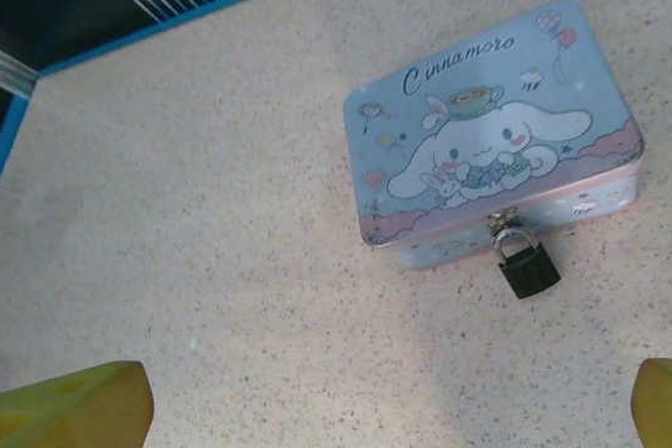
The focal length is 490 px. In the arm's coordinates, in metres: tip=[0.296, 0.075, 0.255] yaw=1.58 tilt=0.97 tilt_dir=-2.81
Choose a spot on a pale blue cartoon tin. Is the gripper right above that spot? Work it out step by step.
Pale blue cartoon tin: pixel (514, 119)
Spot straight below the gripper: (556, 415)
Offset right in the picture ~ 0.009 m, ignoring height (the point only appears left of the landing spot because of the viewpoint)
Offset up in the picture ~ 0.166 m
Picture right, in the arm's axes = (cos(yaw), sin(yaw)) = (cos(1.58), sin(1.58)) = (-0.009, 1.000)
Picture up, in the arm's axes = (-sin(yaw), cos(yaw)) = (-1.000, -0.009)
Move = offset right * picture right + offset up * picture up = 0.009 * (-0.009, 1.000) + 0.166 * (-1.000, -0.009) = (-0.166, 0.008) m
New position = tip + move = (0.296, 0.075) + (-0.166, 0.008) = (0.130, 0.083) m
Length of the move = sqrt((-0.166)**2 + 0.008**2) = 0.166 m
Lined up (within 0.02 m)? 0.166 >= 0.02, so no
